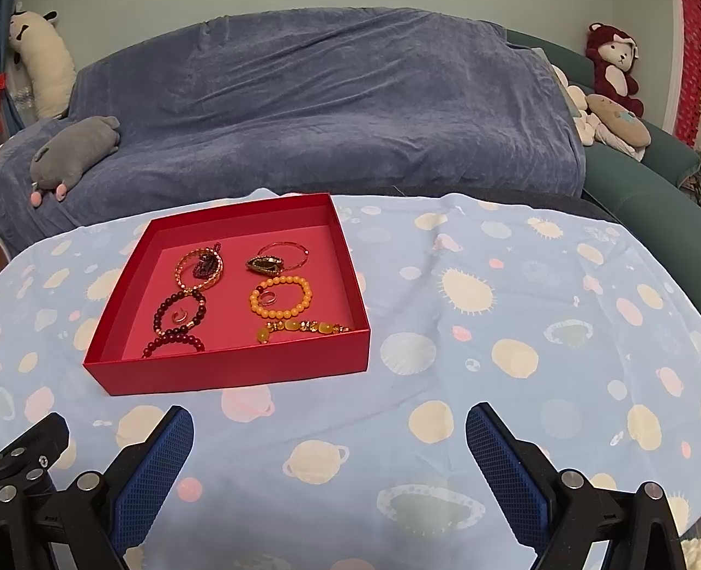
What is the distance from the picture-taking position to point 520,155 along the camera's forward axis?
3.146 feet

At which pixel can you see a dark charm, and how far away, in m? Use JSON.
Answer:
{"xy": [276, 261], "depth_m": 0.364}

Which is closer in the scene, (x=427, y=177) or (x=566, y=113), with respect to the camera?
(x=427, y=177)

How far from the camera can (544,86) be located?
1.06 meters

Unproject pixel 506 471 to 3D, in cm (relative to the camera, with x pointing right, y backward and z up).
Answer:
(4.2, -7.3, -4.8)

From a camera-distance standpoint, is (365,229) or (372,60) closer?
(365,229)

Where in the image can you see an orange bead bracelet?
[282,295]

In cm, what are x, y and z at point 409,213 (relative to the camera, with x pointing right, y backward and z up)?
(8.5, -47.6, 10.3)

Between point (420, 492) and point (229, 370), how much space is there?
0.544 feet

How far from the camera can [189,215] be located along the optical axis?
397mm

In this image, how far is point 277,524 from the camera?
6.85 inches

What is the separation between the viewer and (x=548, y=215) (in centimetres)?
49.3

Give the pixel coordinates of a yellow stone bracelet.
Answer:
(305,325)

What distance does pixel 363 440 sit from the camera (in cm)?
22.4

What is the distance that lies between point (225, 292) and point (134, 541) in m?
0.32

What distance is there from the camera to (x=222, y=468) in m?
0.20

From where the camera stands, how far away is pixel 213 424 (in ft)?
0.76

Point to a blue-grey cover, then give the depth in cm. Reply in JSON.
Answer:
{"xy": [317, 107], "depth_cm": 110.4}

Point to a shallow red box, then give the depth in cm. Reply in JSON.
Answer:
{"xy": [230, 369], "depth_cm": 23.9}

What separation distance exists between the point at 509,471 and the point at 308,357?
0.620 ft

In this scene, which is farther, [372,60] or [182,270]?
[372,60]

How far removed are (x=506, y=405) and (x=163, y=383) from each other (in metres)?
0.28
